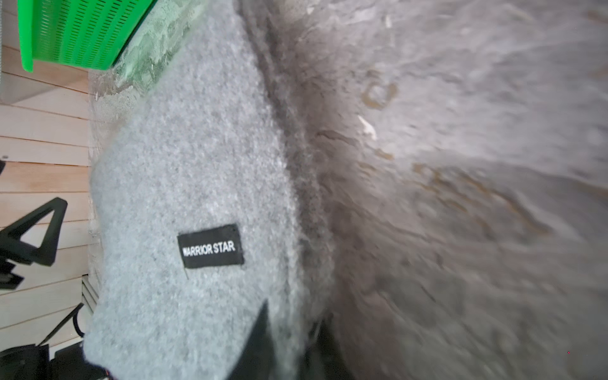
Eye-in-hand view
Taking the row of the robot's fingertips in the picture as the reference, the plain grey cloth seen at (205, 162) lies above it.
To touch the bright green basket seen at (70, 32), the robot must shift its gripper 28.5cm left, 13.3cm up and 25.8cm forward.
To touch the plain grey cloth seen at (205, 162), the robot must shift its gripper 4.7cm left, 4.9cm up and 4.2cm forward.
